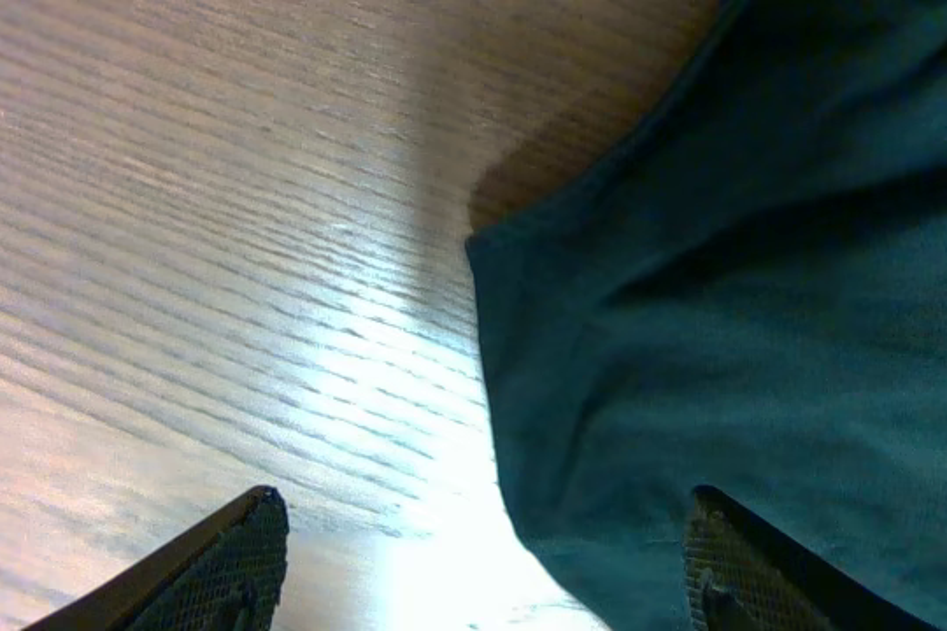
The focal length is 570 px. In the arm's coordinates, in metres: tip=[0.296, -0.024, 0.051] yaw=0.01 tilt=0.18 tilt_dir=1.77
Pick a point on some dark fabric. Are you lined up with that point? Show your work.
Dark fabric: at (756, 297)
Spot straight below the gripper: (480, 377)
Gap right in the image: about 0.070 m
Gap up in the image: about 0.024 m
Image right, in the arm's axes = (cos(yaw), sin(yaw)) = (cos(0.01), sin(0.01)) = (1.000, 0.010)
Image up, in the arm's axes = (-sin(yaw), cos(yaw)) = (-0.010, 1.000)
Move = gap right * image right + gap up * image up = 0.070 * (1.000, 0.010) + 0.024 * (-0.010, 1.000) = (0.070, 0.025) m
Goal = tip + move = (0.296, -0.024) + (0.070, 0.025) = (0.366, 0.001) m
Length of the move = sqrt(0.070^2 + 0.025^2) = 0.074 m
Lined up (within 0.02 m)? 0.074 >= 0.02, so no
